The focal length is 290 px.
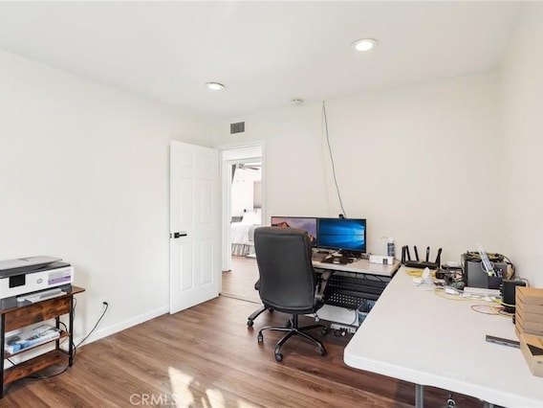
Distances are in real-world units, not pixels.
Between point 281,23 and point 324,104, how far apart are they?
60.2 inches

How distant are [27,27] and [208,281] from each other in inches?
122

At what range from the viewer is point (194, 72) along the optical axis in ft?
8.64

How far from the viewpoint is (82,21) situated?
192cm

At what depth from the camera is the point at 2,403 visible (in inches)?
78.2

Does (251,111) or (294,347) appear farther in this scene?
(251,111)

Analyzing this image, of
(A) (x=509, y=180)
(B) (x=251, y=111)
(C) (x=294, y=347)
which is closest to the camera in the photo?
(A) (x=509, y=180)

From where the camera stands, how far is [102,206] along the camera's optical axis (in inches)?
115

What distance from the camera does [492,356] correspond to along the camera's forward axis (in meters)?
1.00

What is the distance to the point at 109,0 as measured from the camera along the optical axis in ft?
5.61

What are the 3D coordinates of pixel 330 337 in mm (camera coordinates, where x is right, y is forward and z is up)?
(583, 2820, -1312)

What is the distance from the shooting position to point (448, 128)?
2.63 m

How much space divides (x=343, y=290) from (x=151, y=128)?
2785 mm

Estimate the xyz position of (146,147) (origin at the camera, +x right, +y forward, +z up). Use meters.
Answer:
(-1.40, 3.33, 0.64)

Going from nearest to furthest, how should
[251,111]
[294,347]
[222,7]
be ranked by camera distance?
[222,7], [294,347], [251,111]

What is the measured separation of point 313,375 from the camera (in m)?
2.18

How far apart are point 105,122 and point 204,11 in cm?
174

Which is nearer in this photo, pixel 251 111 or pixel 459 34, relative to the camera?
pixel 459 34

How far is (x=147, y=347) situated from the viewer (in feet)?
8.86

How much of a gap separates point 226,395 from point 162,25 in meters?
2.51

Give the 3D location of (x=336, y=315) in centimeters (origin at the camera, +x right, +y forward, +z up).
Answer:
(72, 313, -122)

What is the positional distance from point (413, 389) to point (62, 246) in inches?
120

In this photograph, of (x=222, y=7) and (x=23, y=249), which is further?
(x=23, y=249)
